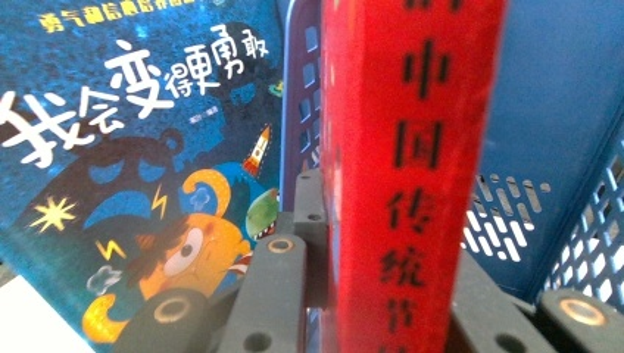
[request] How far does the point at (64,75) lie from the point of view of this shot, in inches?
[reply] 6 in
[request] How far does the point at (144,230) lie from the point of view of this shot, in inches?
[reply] 7 in
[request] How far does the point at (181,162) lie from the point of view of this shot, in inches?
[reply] 8 in
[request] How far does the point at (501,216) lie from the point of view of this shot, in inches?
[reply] 10 in
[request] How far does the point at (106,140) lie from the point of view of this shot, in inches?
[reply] 7 in
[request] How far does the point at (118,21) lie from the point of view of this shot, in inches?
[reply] 6 in
